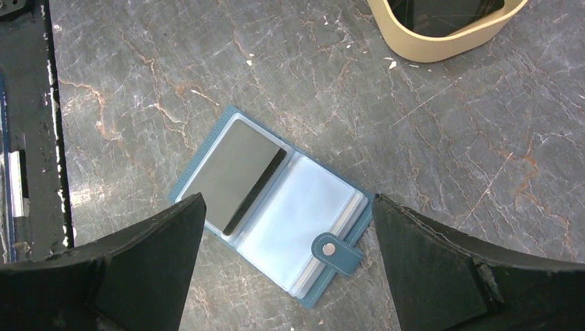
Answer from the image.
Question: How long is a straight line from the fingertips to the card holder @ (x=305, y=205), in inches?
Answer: 3.5

